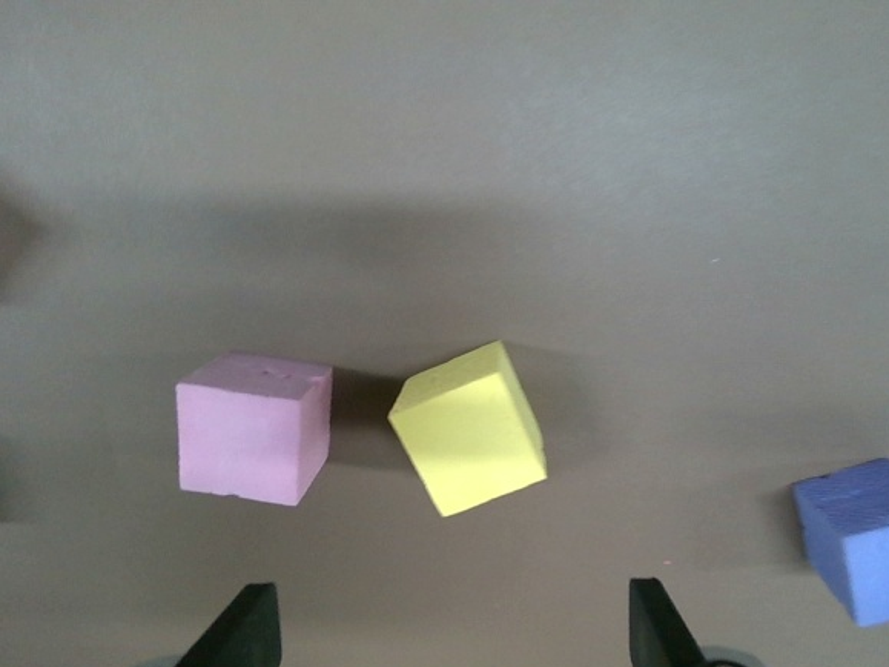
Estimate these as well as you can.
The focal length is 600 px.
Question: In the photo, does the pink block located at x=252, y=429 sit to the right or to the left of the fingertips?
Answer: left

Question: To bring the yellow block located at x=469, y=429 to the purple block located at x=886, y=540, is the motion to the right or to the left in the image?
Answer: right

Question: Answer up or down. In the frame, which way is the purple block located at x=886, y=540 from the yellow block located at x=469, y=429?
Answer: down

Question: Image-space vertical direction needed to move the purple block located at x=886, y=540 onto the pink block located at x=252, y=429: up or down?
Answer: up

